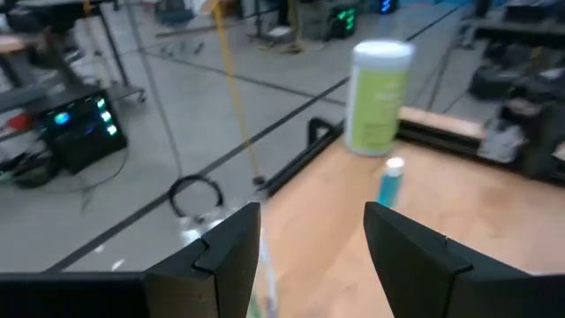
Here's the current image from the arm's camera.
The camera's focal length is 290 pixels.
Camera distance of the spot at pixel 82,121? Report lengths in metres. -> 2.01 metres
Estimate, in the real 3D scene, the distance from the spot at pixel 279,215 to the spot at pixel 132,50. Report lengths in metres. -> 4.67 metres
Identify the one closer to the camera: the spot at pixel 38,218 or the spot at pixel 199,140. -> The spot at pixel 38,218
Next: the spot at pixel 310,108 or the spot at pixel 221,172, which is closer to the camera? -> The spot at pixel 221,172
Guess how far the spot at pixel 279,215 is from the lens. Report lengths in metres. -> 0.48 metres
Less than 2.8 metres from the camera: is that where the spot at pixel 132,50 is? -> No
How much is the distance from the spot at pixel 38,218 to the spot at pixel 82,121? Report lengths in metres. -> 0.71 metres
